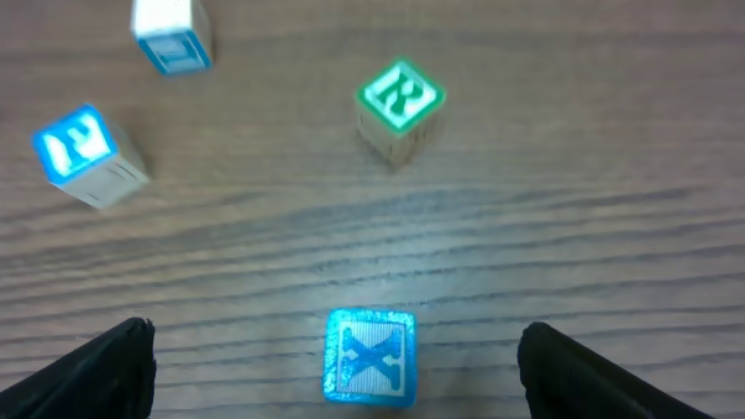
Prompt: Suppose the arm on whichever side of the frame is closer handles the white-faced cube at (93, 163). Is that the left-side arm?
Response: Yes.

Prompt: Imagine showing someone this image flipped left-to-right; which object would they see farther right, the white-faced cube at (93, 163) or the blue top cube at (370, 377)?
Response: The white-faced cube.

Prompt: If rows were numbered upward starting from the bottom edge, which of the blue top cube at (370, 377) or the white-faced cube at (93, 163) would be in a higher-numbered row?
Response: The white-faced cube.

